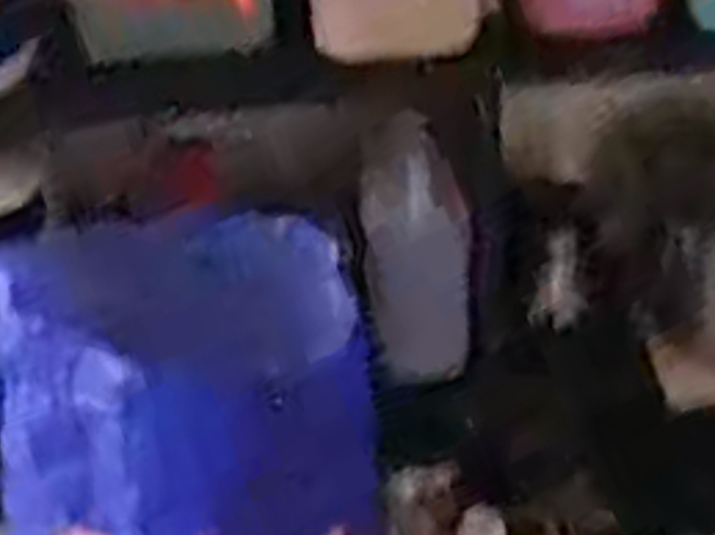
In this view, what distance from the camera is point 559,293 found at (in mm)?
1552

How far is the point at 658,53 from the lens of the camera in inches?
54.55

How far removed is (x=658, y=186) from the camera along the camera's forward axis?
4.782 feet

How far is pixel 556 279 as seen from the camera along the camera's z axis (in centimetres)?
154.4

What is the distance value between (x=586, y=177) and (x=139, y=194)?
1.358 feet

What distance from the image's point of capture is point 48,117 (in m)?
1.420

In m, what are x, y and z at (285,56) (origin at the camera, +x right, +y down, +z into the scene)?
(-0.062, -0.184, 1.408)

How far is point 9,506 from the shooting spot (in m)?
1.409

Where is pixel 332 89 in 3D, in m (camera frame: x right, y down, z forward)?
(-0.021, -0.158, 1.425)

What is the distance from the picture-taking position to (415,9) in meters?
1.386

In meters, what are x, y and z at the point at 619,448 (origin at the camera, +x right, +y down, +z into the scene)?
(0.265, 0.183, 1.589)

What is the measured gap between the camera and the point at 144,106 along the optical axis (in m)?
1.438

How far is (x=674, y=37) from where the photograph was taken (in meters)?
1.369
